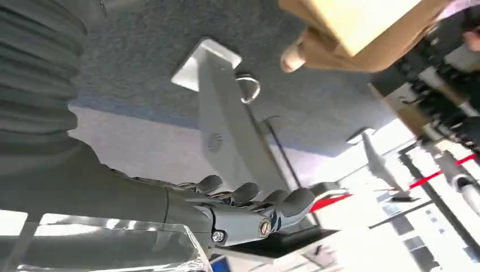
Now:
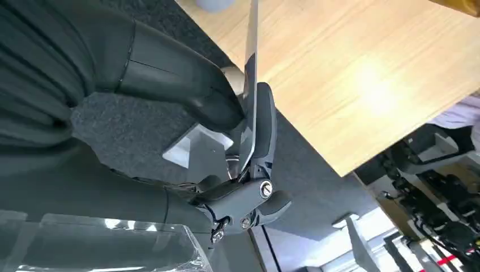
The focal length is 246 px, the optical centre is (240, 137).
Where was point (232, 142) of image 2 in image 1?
[240, 59]
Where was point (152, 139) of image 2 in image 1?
[158, 63]
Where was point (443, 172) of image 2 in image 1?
[468, 69]
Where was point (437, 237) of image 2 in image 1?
[453, 135]
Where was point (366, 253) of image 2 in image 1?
[380, 164]
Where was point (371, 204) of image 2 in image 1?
[387, 116]
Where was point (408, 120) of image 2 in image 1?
out of view
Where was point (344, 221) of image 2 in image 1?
[359, 136]
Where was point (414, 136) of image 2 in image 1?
[439, 35]
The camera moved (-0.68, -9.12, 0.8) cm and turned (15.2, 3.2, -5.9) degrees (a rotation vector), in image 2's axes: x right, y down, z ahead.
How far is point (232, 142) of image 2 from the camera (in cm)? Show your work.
Match in image 1: (240, 59)
Lens distortion: small
Without the rotation = (240, 59) rotated by (-15.2, -3.2, 5.9) degrees = (231, 126)
Disparity in y = 126 − 142 = -16 px
Pixels from centre = 126 − 137 = -11 px
Depth = (focal length × move down − pixels from centre × move ahead) ÷ disparity = (246 × (-9.12) − (-11) × 0.8) ÷ (-16) = (-2243.52 − (-8.8)) ÷ (-16) = -2234.72 ÷ (-16) = 139.7 cm
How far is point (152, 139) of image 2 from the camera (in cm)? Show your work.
Match in image 1: (158, 63)
Lens distortion: small
Without the rotation = (158, 63) rotated by (-15.2, -3.2, 5.9) degrees = (151, 121)
Disparity in y = 121 − 139 = -18 px
Pixels from centre = 121 − 137 = -16 px
Depth = (focal length × move down − pixels from centre × move ahead) ÷ disparity = (246 × (-9.12) − (-16) × 0.8) ÷ (-18) = (-2243.52 − (-12.8)) ÷ (-18) = -2230.72 ÷ (-18) = 123.9 cm
